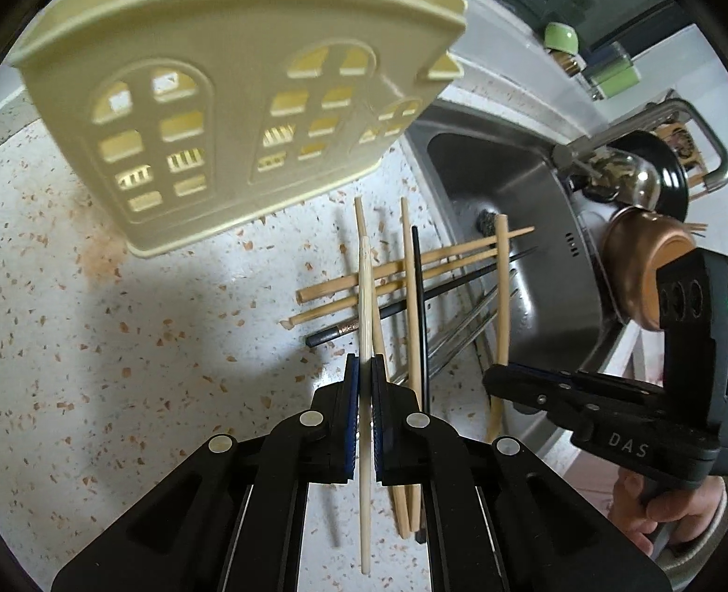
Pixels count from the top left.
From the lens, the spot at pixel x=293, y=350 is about 6.3 inches away.
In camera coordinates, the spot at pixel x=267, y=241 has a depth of 6.6 inches.
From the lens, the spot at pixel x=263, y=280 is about 6.4 inches away.
